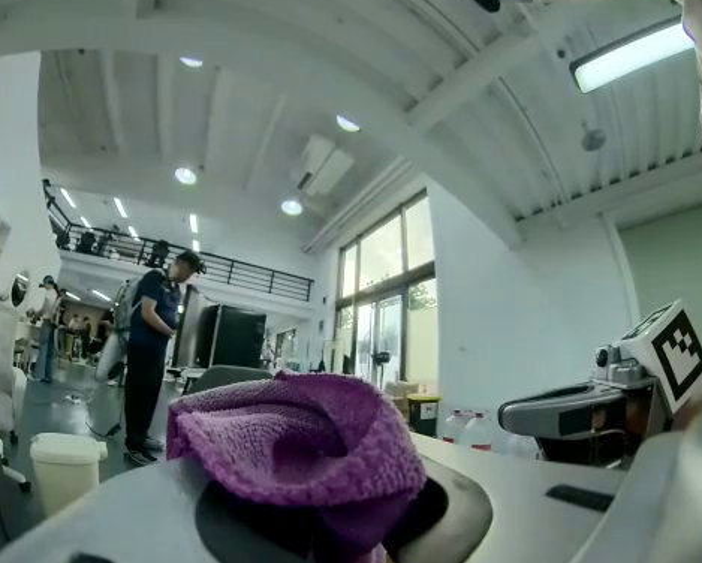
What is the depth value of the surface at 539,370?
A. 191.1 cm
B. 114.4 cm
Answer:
A
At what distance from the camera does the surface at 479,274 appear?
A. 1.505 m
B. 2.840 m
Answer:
B
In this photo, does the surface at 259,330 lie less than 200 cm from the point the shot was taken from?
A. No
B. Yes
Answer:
B
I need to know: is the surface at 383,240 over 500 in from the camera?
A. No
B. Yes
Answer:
A
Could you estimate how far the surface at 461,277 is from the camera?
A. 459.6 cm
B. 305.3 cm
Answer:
B
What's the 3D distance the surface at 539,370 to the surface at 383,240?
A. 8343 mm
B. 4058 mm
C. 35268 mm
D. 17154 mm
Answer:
B
